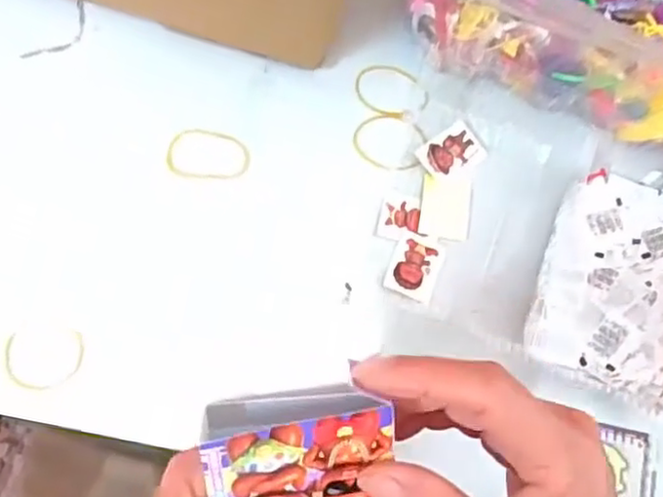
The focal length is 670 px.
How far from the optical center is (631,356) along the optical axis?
0.404 meters

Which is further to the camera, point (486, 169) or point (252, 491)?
point (486, 169)

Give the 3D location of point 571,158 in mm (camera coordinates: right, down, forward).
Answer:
(158, -59, 439)

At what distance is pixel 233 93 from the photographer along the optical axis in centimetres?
42.8

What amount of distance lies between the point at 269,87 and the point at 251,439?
0.268m

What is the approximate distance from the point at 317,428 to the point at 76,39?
313mm

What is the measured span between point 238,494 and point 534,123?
317mm

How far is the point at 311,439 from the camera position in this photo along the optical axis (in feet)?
0.736

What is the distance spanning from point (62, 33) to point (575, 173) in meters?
0.338

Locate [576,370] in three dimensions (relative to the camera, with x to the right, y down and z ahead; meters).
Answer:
(0.150, 0.075, 0.409)

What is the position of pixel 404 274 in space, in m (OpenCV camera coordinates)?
(0.045, 0.016, 0.418)

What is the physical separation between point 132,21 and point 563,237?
0.308 metres

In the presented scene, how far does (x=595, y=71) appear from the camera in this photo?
41.3 cm

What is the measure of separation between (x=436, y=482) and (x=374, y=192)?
9.00 inches

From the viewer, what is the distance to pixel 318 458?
230mm

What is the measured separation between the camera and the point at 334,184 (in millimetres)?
425

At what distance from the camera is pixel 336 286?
1.369ft

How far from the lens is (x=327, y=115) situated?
0.433 metres

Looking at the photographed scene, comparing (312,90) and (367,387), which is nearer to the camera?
(367,387)

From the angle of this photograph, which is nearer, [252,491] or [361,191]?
[252,491]

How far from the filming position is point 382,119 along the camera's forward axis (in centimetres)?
43.8
